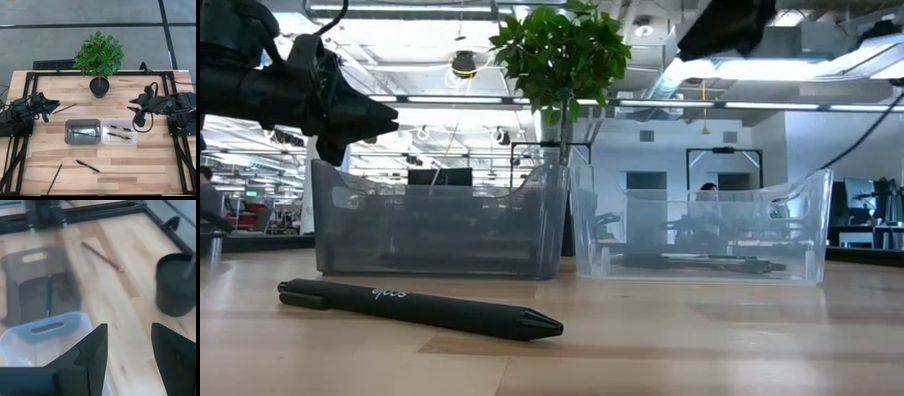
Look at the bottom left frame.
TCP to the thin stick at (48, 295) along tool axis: 29.9 centimeters.
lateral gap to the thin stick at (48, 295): Left by 16.5 centimeters.
